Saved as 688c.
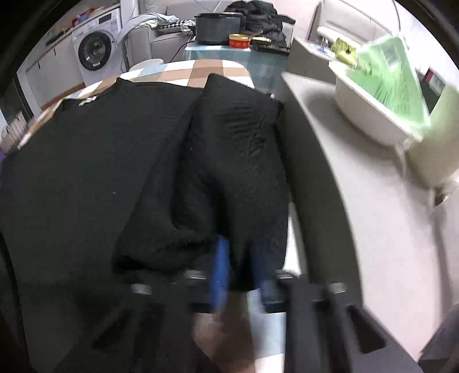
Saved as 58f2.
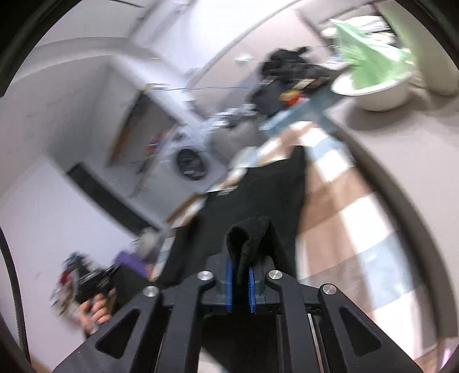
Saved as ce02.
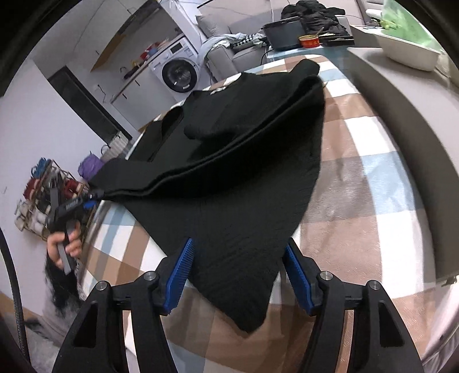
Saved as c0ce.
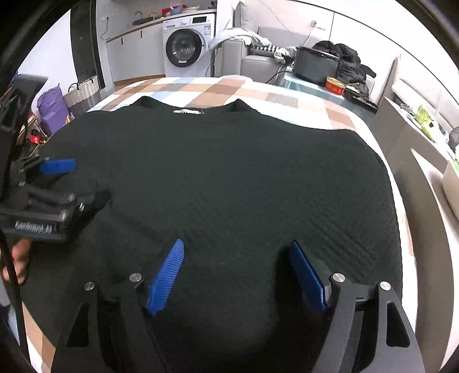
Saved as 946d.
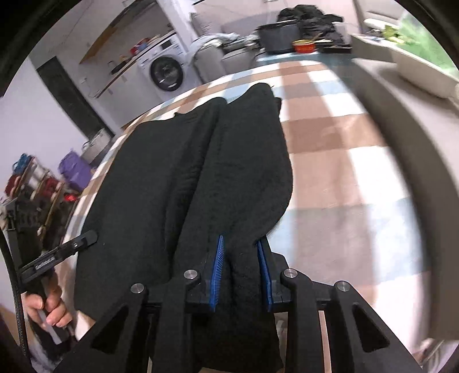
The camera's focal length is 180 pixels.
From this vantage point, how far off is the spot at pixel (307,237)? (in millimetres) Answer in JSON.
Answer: {"answer_mm": 128}
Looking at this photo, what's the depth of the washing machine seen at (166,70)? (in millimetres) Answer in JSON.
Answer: {"answer_mm": 1675}
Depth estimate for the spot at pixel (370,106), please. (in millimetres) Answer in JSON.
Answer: {"answer_mm": 175}
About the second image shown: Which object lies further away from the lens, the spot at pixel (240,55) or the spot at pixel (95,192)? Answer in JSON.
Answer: {"answer": "spot at pixel (95,192)"}
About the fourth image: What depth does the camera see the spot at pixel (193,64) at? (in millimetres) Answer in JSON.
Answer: {"answer_mm": 1591}
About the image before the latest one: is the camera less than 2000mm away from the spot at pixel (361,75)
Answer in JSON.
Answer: {"answer": true}
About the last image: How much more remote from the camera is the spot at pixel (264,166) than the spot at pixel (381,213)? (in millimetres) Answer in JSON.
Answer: {"answer_mm": 61}
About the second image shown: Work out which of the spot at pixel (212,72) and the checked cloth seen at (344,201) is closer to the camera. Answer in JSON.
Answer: {"answer": "checked cloth seen at (344,201)"}
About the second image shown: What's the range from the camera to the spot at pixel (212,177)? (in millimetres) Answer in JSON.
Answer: {"answer_mm": 2509}
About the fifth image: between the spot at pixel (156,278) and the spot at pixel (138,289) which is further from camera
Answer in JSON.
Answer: {"answer": "spot at pixel (156,278)"}
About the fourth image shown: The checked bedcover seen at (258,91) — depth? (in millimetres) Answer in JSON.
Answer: {"answer_mm": 340}
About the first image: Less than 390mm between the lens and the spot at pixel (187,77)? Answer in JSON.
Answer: {"answer": true}
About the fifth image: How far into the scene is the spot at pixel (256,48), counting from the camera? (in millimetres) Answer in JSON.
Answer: {"answer_mm": 1177}
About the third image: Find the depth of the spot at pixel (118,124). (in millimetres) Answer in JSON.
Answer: {"answer_mm": 2501}
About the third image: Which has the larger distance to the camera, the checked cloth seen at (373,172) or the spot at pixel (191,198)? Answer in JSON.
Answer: {"answer": "spot at pixel (191,198)"}
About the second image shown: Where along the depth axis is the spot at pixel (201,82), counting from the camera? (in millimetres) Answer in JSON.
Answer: {"answer_mm": 2300}
